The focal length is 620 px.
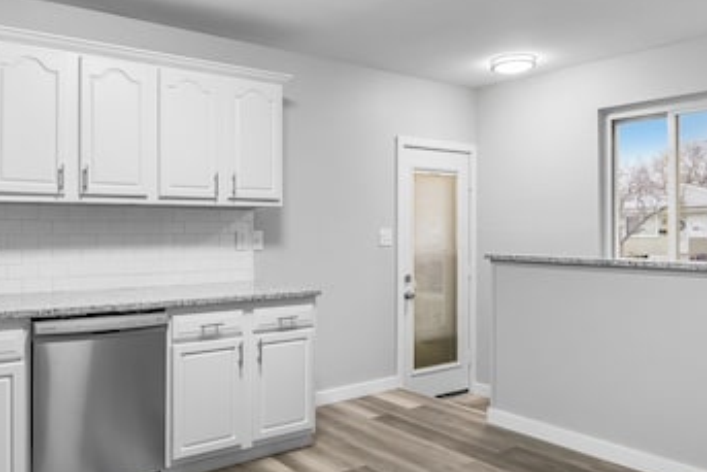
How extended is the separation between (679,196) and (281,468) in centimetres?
343

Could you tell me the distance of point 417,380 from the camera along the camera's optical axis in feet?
17.0

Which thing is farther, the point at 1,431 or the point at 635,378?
the point at 635,378

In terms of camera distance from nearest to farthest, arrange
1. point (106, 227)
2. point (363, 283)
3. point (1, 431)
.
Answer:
point (1, 431)
point (106, 227)
point (363, 283)

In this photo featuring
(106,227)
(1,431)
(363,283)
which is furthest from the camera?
(363,283)

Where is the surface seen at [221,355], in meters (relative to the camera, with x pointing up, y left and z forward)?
(-0.62, 0.70, 3.19)

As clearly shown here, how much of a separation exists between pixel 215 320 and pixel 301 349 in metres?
0.62

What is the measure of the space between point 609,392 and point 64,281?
3.04m

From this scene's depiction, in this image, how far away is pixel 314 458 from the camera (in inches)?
136

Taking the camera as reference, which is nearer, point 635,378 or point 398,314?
point 635,378

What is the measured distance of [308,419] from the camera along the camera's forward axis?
3599 mm

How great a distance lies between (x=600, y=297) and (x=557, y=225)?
1682 mm

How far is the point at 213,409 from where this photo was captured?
125 inches

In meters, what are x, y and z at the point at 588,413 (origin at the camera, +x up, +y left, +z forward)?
(-0.98, -1.27, 3.71)

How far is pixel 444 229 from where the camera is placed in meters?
5.50

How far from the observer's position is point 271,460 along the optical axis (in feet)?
11.2

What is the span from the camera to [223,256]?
156 inches

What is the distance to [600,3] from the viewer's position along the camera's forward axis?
12.2 feet

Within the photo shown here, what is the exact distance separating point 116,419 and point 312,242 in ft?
6.71

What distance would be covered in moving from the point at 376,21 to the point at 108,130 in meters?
1.79

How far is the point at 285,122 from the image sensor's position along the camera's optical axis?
14.1ft

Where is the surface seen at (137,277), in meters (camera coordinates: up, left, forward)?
(-0.24, 1.30, 3.53)

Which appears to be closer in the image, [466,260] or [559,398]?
[559,398]
